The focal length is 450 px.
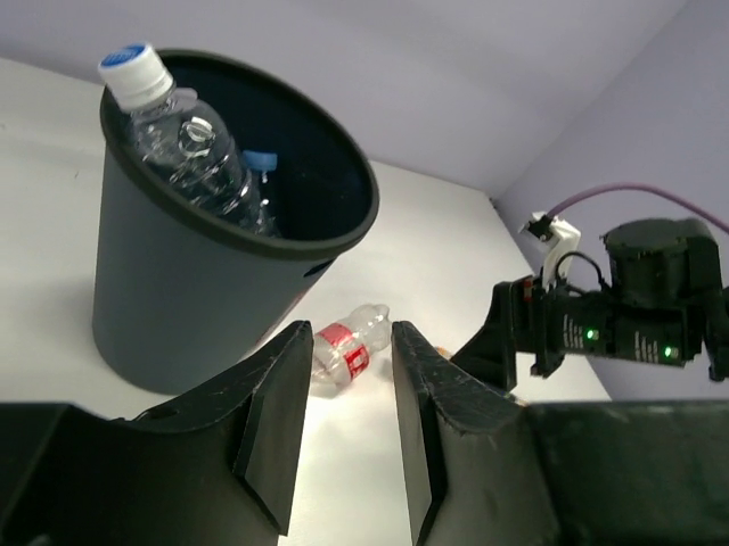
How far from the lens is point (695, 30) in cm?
78.8

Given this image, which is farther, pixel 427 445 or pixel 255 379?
pixel 255 379

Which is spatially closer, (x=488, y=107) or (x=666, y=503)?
(x=666, y=503)

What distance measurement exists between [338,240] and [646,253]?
0.742ft

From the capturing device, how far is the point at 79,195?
494 mm

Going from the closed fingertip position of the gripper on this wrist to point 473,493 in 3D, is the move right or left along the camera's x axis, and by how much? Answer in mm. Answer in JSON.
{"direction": "right", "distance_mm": 19}

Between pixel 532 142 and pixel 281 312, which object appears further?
pixel 532 142

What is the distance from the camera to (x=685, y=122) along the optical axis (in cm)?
79.2

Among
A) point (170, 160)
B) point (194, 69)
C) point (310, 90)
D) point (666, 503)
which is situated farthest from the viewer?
point (310, 90)

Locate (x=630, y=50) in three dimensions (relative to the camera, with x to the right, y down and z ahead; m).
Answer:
(0.515, -0.449, 0.864)

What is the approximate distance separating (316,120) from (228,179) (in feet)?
0.440

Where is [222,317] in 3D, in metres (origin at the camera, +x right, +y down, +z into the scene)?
(-0.101, 0.027, 0.311)

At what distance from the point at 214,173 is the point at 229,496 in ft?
0.764

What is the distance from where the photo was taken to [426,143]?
91.3cm

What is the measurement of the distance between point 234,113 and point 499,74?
2.059 ft

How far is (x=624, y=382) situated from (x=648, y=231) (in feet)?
2.021

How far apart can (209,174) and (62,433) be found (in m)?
0.250

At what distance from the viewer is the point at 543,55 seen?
0.819 m

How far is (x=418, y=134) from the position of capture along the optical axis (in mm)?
887

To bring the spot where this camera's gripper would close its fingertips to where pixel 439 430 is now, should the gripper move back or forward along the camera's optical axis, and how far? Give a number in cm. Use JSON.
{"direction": "back", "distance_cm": 9.0}

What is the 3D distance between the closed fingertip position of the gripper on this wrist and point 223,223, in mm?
127

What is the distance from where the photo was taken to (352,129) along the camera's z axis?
82.9cm

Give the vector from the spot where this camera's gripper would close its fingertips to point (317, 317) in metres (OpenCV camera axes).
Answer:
(-0.058, 0.033, 0.420)

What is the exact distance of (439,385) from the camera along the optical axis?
0.292 ft

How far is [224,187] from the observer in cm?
27.5

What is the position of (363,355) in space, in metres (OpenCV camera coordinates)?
(-0.004, 0.086, 0.505)

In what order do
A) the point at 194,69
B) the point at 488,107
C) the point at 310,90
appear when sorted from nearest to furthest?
the point at 194,69 < the point at 310,90 < the point at 488,107
